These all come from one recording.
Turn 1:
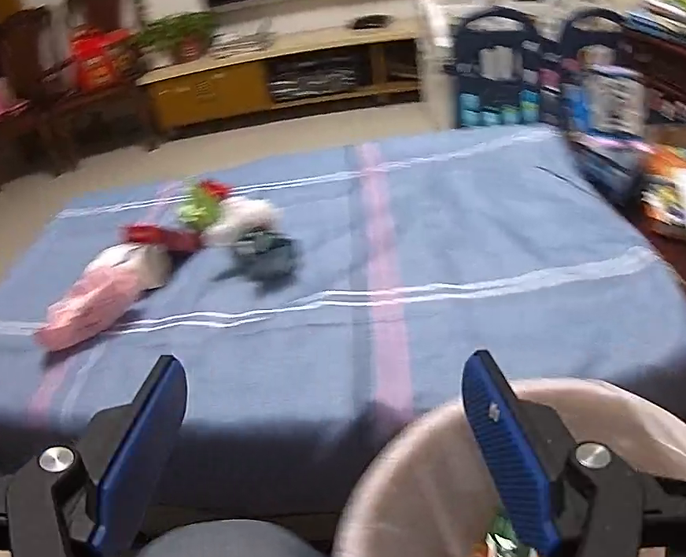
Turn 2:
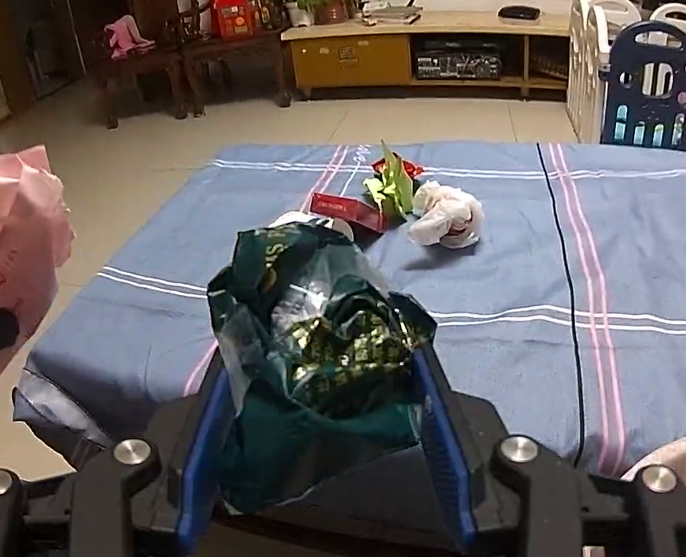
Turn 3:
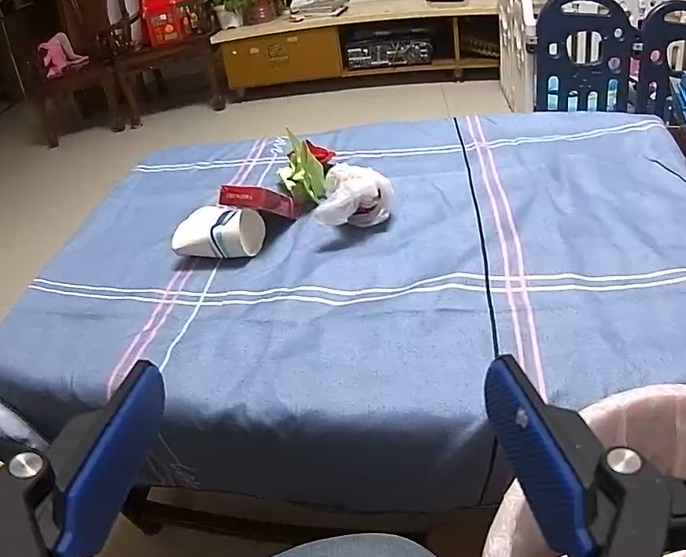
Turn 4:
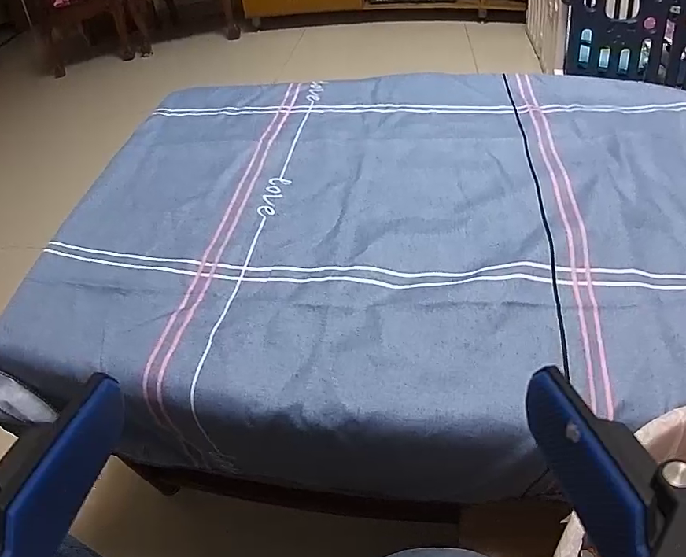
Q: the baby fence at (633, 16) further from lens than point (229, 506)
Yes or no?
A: Yes.
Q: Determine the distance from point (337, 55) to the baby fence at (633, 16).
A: 49 inches.
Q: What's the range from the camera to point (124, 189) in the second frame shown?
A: 76 inches.
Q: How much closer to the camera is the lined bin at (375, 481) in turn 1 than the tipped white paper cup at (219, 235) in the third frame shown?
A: 7 inches.
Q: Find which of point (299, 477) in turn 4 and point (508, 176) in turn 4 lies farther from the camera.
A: Point (508, 176) in turn 4.
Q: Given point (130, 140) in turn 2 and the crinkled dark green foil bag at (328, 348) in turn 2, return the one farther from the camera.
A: Point (130, 140) in turn 2.
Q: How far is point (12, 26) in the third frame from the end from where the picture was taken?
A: 131 inches.
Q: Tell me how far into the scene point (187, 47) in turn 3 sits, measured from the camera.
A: 87 inches.
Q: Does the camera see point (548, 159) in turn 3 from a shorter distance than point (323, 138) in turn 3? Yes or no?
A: Yes.
